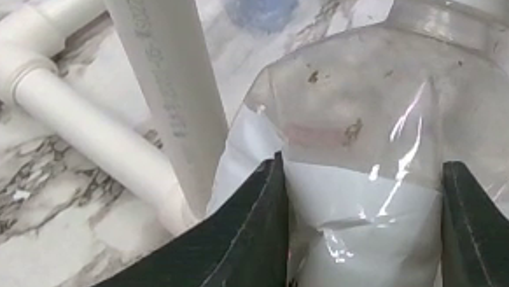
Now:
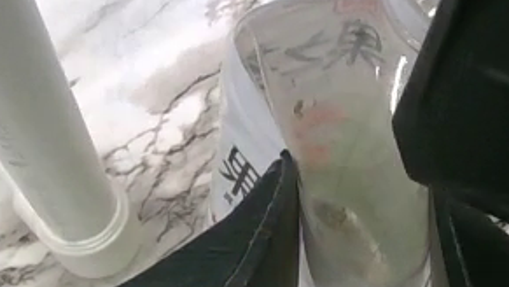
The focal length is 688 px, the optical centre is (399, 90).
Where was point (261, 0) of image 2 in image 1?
[327, 35]
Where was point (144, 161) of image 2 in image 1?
hidden
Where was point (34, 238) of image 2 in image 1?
hidden
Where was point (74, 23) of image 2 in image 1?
hidden
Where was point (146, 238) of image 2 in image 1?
hidden
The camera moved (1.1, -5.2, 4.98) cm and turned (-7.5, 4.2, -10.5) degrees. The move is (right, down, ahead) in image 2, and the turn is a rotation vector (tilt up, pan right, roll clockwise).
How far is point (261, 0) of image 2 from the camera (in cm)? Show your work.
Match in image 1: (327, 35)
Lens distortion: small
Without the rotation = (327, 35) rotated by (7.5, -4.2, 10.5) degrees = (294, -75)
Parallax in y = -75 - 0 = -75 px
Pixels from centre = -75 - 90 = -165 px
Depth = (focal length * move down - pixels from centre * move ahead) / parallax = (688 * (-5.2) - (-165) * 4.98) / (-75) = (-3577.6 - (-821.7)) / (-75) = -2755.9 / (-75) = 36.7 cm
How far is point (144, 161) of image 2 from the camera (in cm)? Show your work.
Match in image 1: hidden, so can't triangulate
Depth by eye: about 31.6 cm
